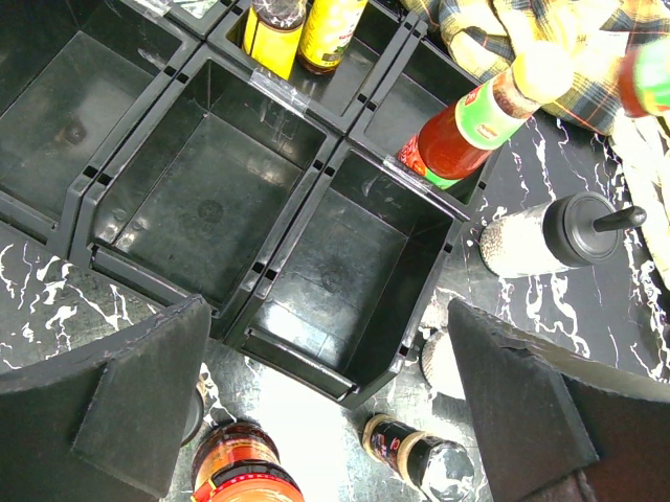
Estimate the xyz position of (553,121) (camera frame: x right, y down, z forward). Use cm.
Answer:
(26.0, -16.0, 48.5)

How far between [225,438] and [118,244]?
17.2 centimetres

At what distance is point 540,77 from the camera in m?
0.222

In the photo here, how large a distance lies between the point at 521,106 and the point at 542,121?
0.943 ft

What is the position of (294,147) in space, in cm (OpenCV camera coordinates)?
(-3.6, -9.1, 34.9)

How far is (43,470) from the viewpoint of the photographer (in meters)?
0.065

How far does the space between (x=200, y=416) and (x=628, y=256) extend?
506 mm

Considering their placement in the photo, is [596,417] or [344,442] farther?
[344,442]

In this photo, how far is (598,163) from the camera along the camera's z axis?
19.53 inches

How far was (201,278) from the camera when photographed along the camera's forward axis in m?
0.338

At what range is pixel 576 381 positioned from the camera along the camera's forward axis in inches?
2.94

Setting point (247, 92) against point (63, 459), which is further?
point (247, 92)

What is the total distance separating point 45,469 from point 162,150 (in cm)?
28.5

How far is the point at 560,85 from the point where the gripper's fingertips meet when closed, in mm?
185

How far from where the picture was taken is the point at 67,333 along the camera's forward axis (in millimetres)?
305

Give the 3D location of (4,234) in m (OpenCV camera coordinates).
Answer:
(-0.249, -0.015, 0.303)

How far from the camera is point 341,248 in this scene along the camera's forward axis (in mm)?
378

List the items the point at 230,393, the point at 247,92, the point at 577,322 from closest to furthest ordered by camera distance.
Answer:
the point at 247,92 → the point at 230,393 → the point at 577,322

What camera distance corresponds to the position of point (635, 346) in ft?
1.535

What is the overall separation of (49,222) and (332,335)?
9.08 inches

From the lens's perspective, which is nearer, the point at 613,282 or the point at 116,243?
the point at 116,243

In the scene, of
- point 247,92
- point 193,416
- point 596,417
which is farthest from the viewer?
point 247,92

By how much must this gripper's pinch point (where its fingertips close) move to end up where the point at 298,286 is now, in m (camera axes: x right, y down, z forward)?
(-0.031, 0.008, 0.212)

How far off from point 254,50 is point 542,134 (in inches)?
13.87

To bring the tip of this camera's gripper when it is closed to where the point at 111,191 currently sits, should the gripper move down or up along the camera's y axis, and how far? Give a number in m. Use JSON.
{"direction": "up", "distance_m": 0.060}

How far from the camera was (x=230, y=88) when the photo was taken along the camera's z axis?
12.29 inches

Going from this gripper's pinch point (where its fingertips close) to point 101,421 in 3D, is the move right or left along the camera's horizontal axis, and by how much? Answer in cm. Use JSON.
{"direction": "left", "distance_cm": 4.4}
